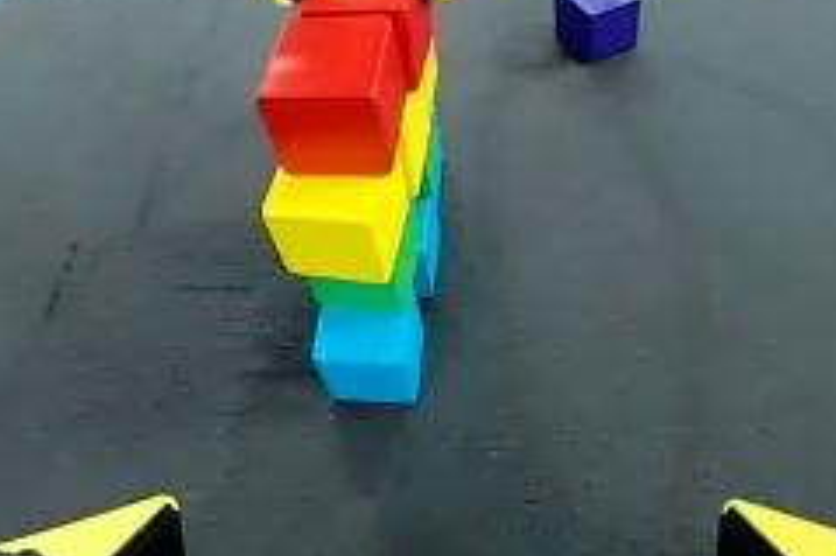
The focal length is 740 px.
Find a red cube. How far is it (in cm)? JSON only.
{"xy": [330, 96], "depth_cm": 17.4}
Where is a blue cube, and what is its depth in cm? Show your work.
Position in the image: (362, 347)
Edges: (313, 354), (421, 354)
Size in the image = 421 - 313 = 108 px
True size ≈ 3.5 cm
Depth = focal length * true size / size in the image = 740 * 3.5 / 108 = 24.0 cm
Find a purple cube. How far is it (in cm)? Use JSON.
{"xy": [596, 8], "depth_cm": 32.3}
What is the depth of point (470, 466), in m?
0.23
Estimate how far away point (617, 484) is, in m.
0.22
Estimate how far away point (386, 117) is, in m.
0.18
